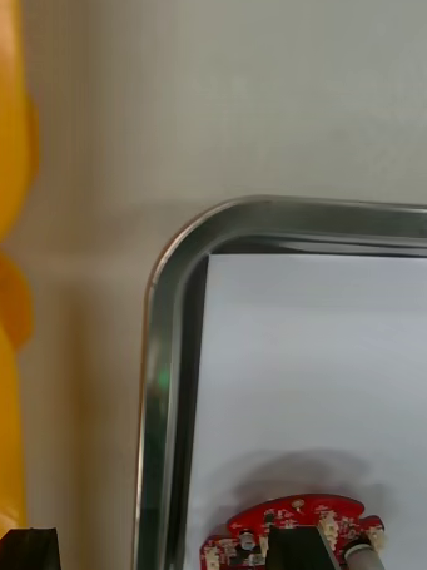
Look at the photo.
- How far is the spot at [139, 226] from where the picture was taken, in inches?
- 7.5 inches from the camera.
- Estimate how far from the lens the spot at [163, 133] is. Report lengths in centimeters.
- It's roughly 18.2 centimeters from the lens.
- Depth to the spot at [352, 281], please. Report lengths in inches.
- Estimated at 8.3 inches.
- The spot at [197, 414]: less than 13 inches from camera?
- yes
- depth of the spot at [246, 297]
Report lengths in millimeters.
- Maybe 203 millimeters.
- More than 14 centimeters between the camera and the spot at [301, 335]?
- yes
